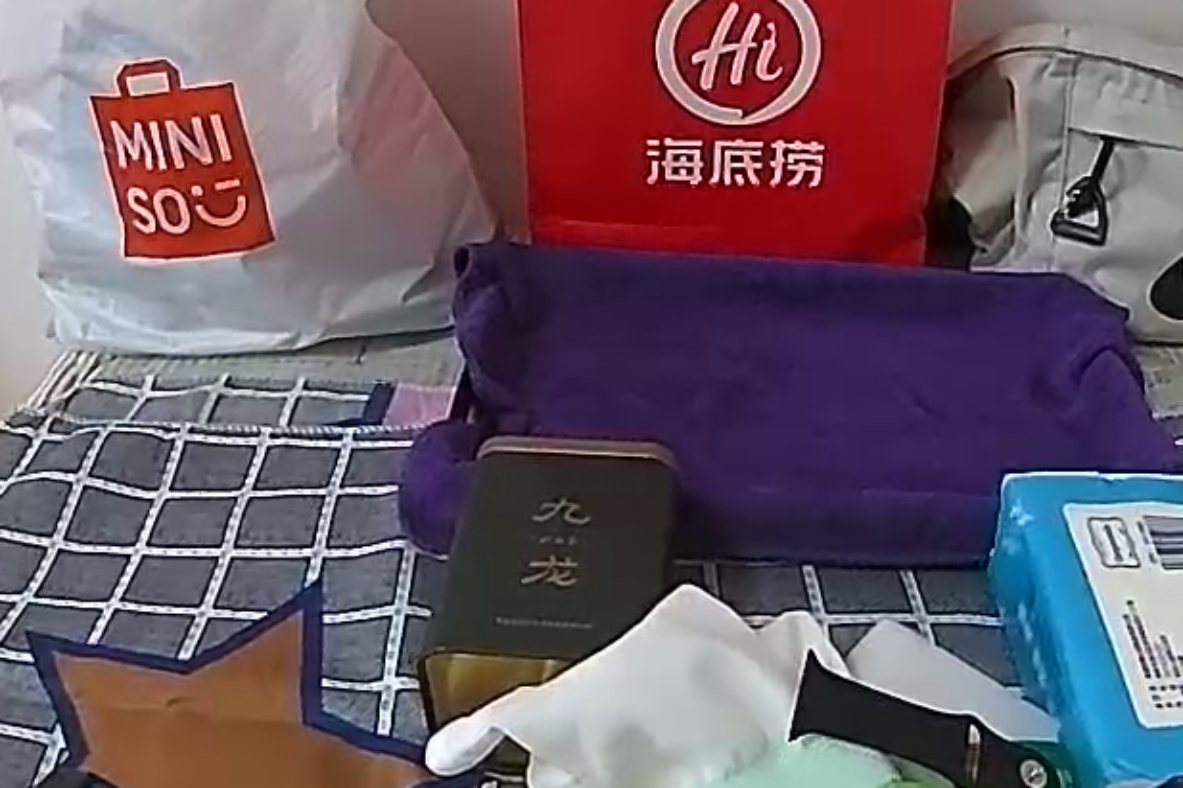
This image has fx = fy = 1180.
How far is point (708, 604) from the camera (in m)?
0.380
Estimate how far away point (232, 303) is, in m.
0.587
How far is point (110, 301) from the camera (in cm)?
60.3
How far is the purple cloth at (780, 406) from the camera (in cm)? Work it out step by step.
Real size ≈ 34.2 cm
Endpoints: (458, 395), (1155, 420)
Size in the image = √((1155 − 458)² + (420 − 395)²) = 697 px
Distance = focal length × real size ÷ size in the image = 1180 × 34.2 ÷ 697 = 57.9 cm
